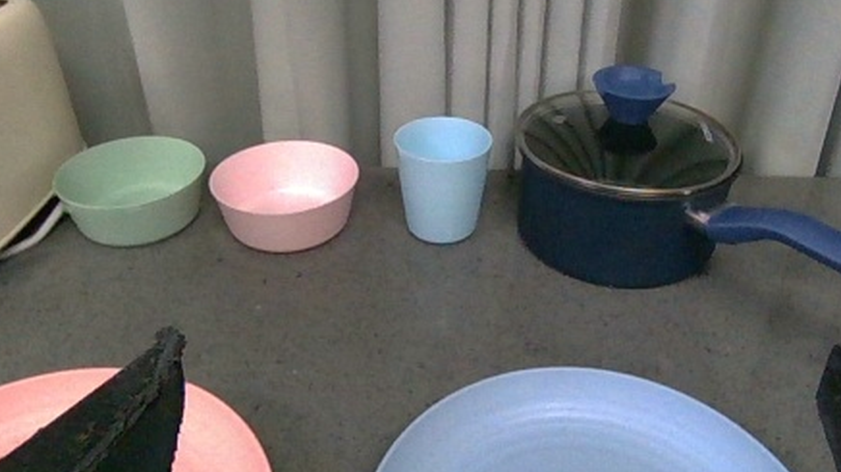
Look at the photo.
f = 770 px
Prompt: Relative to the green bowl at (x=130, y=189), how far left/right, up/down and forward/back is the pink bowl at (x=284, y=193), using the camera's directions?
Response: right by 134mm, down by 3mm, forward by 2mm

Prompt: In the robot's view, is the green bowl at (x=130, y=189) narrower than 200mm? Write 1 for yes and 0 for no.
Response: 1

